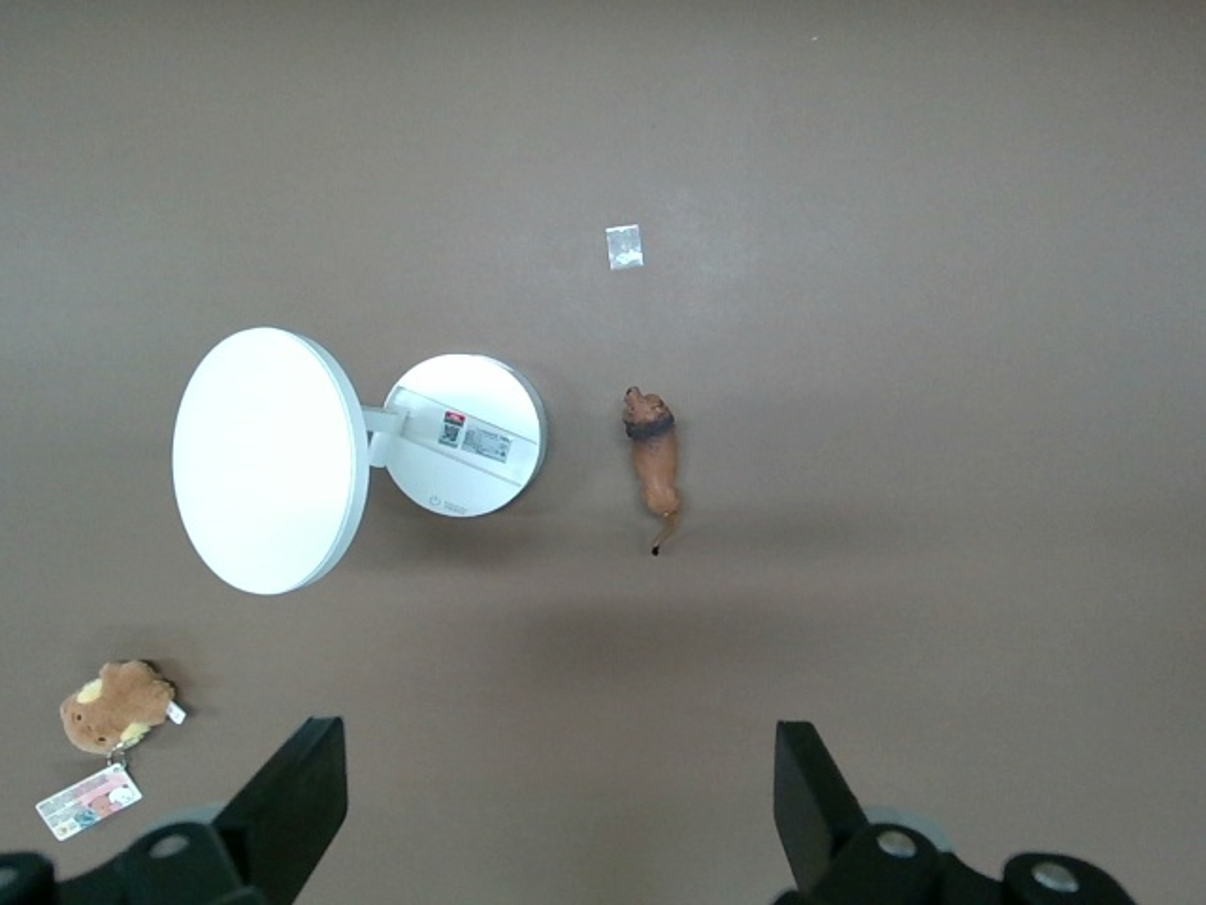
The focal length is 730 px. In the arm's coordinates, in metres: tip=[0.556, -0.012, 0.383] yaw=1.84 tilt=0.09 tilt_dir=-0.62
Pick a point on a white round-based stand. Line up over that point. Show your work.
White round-based stand: pixel (274, 453)
Going straight down, the gripper lands at: (632, 467)
Gap right in the image ≈ -0.143 m
Gap up in the image ≈ 0.046 m
Image right, in the arm's axes = (cos(yaw), sin(yaw)) = (cos(1.84), sin(1.84)) = (-0.266, 0.964)
Image up, in the arm's axes = (-sin(yaw), cos(yaw)) = (-0.964, -0.266)
Move = gap right × image right + gap up × image up = -0.143 × (-0.266, 0.964) + 0.046 × (-0.964, -0.266) = (-0.006, -0.150) m
Goal = tip + move = (0.556, -0.012) + (-0.006, -0.150) = (0.550, -0.162) m
Distance to move = √((-0.006)² + (-0.150)²) = 0.150 m
Already lined up (within 0.02 m)? 0.150 ≥ 0.02, so no
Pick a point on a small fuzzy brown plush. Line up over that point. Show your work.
Small fuzzy brown plush: pixel (647, 415)
Going straight down, the gripper lands at: (632, 467)
Gap right in the image ≈ 0.012 m
Gap up in the image ≈ 0.044 m
Image right, in the arm's axes = (cos(yaw), sin(yaw)) = (cos(1.84), sin(1.84)) = (-0.266, 0.964)
Image up, in the arm's axes = (-sin(yaw), cos(yaw)) = (-0.964, -0.266)
Move = gap right × image right + gap up × image up = 0.012 × (-0.266, 0.964) + 0.044 × (-0.964, -0.266) = (-0.046, 0.000) m
Goal = tip + move = (0.556, -0.012) + (-0.046, 0.000) = (0.510, -0.012) m
Distance to move = √((-0.046)² + 0.000²) = 0.046 m
Already lined up (within 0.02 m)? 0.046 ≥ 0.02, so no
